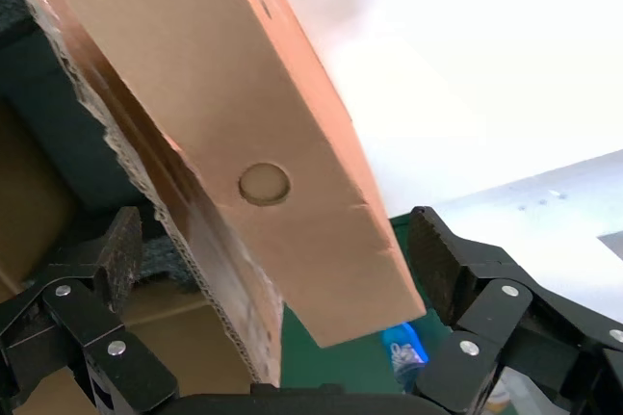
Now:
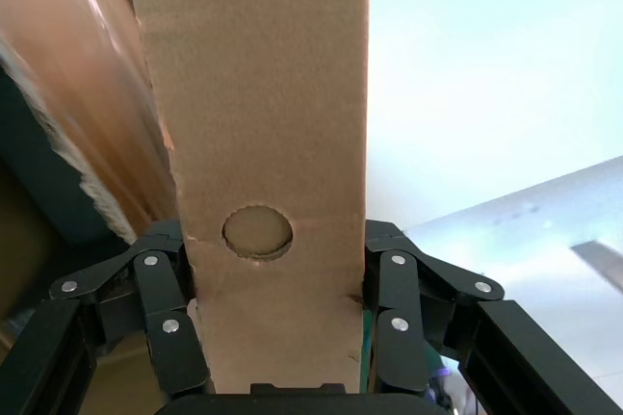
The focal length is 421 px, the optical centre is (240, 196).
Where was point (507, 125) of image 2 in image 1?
[552, 105]
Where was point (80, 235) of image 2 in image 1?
[100, 201]
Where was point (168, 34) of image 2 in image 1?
moved
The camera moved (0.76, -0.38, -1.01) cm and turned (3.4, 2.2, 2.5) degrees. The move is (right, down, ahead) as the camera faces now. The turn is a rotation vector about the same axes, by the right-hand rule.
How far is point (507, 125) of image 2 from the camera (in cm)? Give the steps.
In image 1: (552, 105)
Lens distortion: small
Corrected for the turn = (552, 105) rotated by (-3.4, -2.2, -2.5) degrees = (521, 120)
Shift in x = 521 − 507 = 14 px
Pixels from centre = 521 − 240 = 281 px
Depth = (focal length × move right − pixels from centre × move ahead) / shift = (421 × 0.76 − 281 × (-1.01)) / 14 = (319.96 − (-283.81)) / 14 = 603.77 / 14 = 43.1 cm
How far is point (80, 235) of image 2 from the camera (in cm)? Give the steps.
In image 1: (100, 201)
Lens distortion: small
Corrected for the turn = (100, 201) rotated by (-3.4, -2.2, -2.5) degrees = (82, 233)
Shift in x = 82 − 80 = 2 px, too small to triangulate
Depth ≈ 54.3 cm
